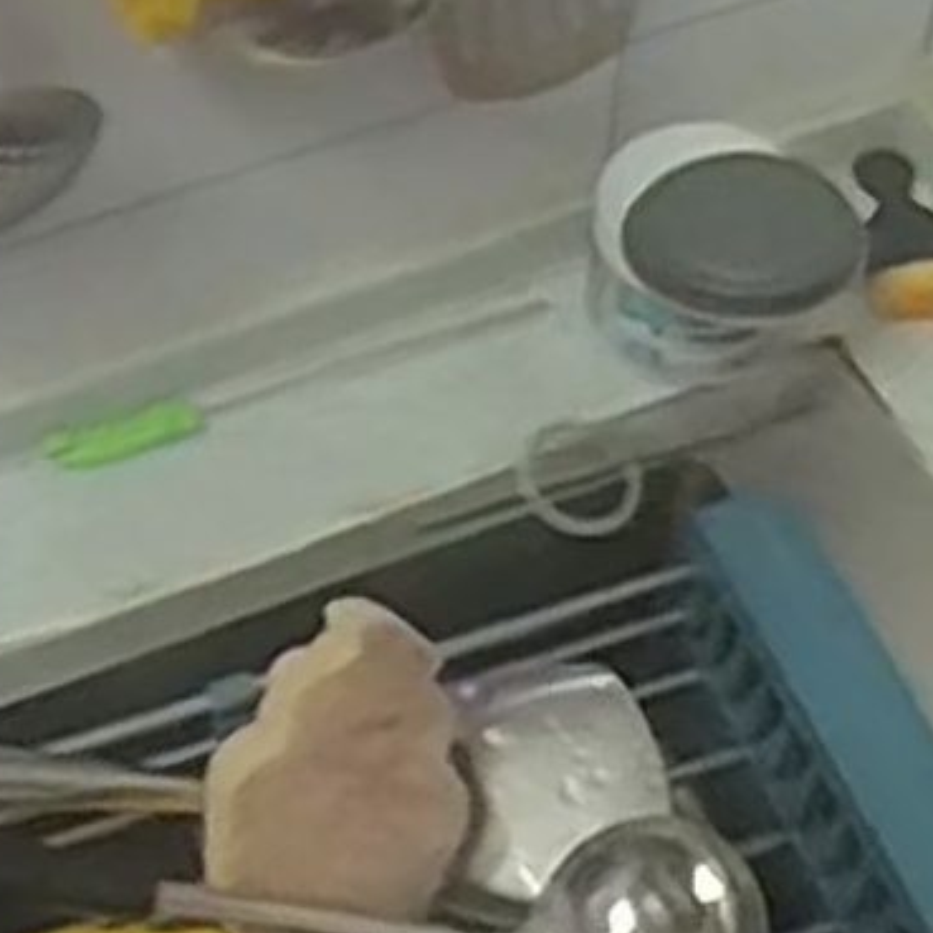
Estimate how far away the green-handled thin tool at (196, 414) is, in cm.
77.9
